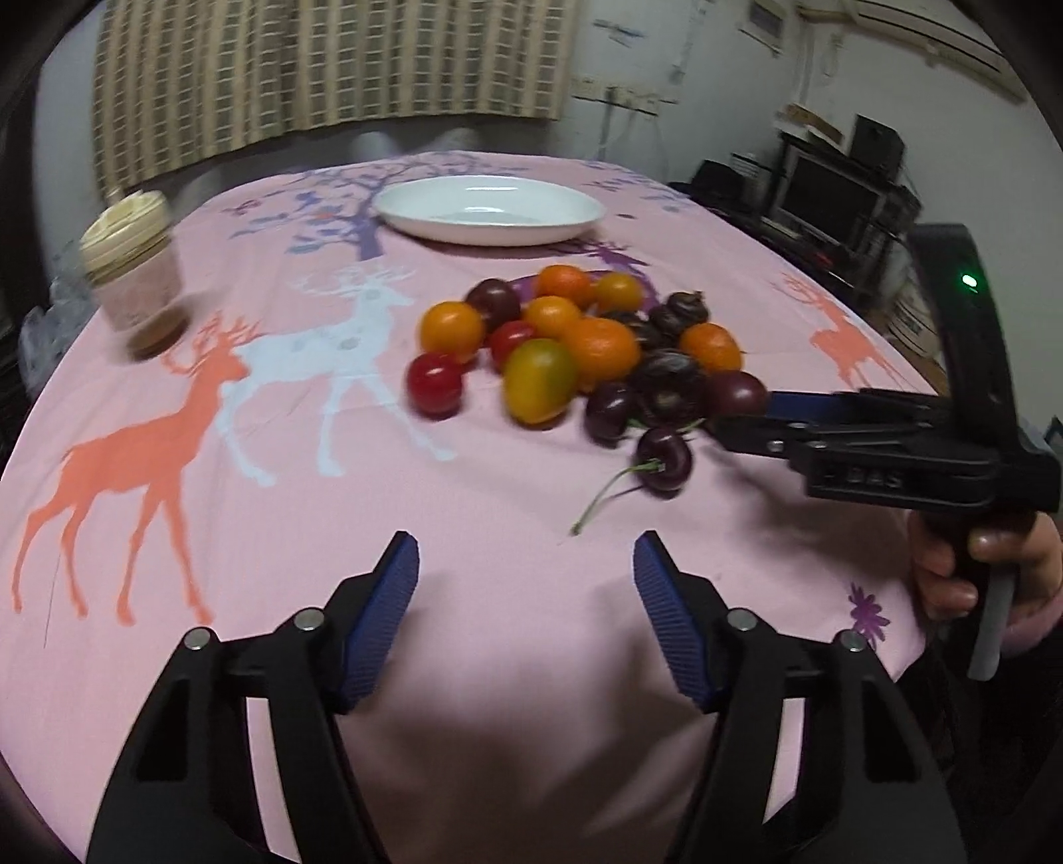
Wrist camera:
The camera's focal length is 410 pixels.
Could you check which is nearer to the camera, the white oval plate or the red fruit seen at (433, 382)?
red fruit

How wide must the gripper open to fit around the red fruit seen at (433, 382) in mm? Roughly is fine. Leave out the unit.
28

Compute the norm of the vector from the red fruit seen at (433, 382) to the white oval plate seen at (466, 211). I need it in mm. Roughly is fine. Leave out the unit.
346

